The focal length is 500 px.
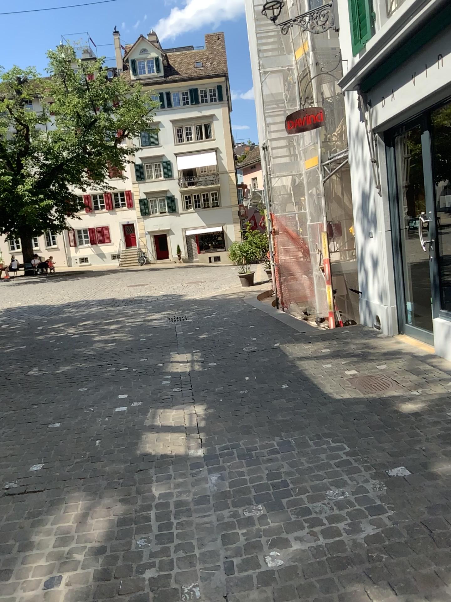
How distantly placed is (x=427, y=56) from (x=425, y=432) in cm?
330

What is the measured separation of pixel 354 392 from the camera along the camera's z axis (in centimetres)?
425

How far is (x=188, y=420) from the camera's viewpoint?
13.5 ft

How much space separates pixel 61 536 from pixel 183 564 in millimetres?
711

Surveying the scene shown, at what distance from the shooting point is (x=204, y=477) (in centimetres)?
308

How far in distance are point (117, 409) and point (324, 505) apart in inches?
97.1

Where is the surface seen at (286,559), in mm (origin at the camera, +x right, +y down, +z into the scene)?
(264, 1142, 2215)

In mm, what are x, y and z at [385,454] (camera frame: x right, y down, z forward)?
(964, 938, 3062)

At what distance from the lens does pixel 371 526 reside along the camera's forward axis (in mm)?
2357

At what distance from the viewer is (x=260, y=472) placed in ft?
9.98

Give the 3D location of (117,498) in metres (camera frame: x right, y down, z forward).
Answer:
(-0.63, 1.15, 2.92)

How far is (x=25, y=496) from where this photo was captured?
304 centimetres

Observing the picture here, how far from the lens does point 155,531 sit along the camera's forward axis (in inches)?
100.0

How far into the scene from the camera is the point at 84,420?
432 centimetres

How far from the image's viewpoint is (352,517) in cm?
245

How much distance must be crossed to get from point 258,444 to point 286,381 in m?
1.46
